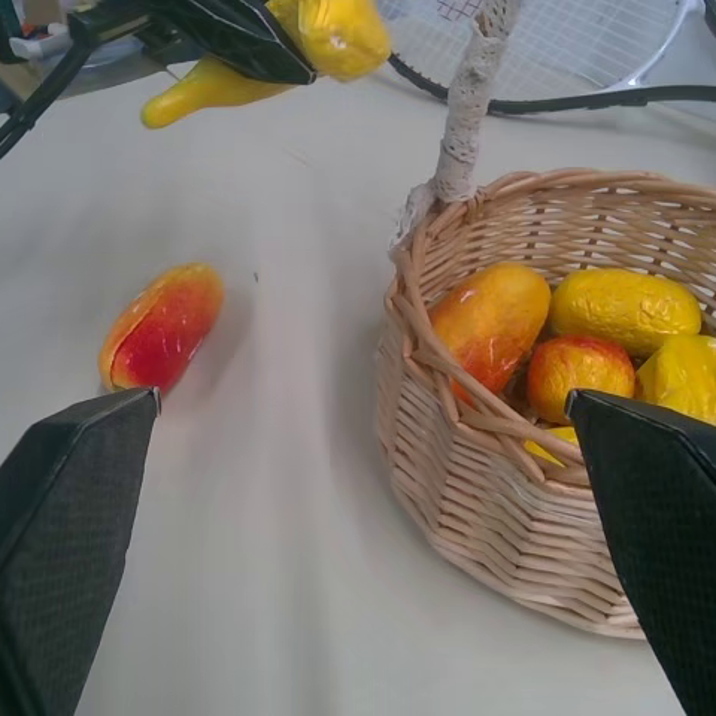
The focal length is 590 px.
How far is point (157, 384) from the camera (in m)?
0.303
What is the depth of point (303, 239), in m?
0.432
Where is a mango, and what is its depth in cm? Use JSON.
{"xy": [148, 349], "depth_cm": 29.8}
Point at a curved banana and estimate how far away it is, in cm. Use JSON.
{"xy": [340, 36], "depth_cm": 20.8}
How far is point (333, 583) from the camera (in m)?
0.250
